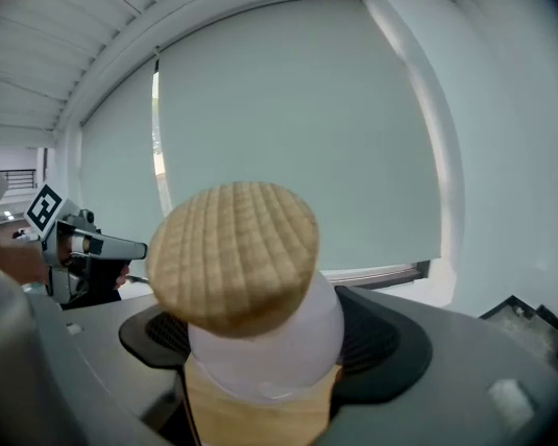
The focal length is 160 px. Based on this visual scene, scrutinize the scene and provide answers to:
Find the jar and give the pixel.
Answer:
(263, 349)

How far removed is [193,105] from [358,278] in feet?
5.23

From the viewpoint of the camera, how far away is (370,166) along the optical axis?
2.290 feet

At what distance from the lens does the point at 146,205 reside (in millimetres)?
988

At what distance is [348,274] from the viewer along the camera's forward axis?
105.8cm

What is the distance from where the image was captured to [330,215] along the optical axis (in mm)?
782

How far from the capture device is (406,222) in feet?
2.31

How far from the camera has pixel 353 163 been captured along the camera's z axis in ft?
2.34

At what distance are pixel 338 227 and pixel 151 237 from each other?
1.33 metres

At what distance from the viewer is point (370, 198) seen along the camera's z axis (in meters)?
0.73

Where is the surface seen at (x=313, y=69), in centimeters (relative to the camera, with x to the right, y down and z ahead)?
(20.8, -84.4, 63.9)

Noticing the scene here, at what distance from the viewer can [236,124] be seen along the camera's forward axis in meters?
0.77

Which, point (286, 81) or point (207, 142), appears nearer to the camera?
point (286, 81)

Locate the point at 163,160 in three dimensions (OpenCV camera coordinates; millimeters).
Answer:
(-815, -430, 893)

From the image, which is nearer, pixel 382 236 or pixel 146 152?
pixel 382 236

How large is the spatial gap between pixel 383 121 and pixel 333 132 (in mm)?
281

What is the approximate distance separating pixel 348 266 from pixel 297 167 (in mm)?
588

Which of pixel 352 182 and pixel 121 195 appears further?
pixel 121 195
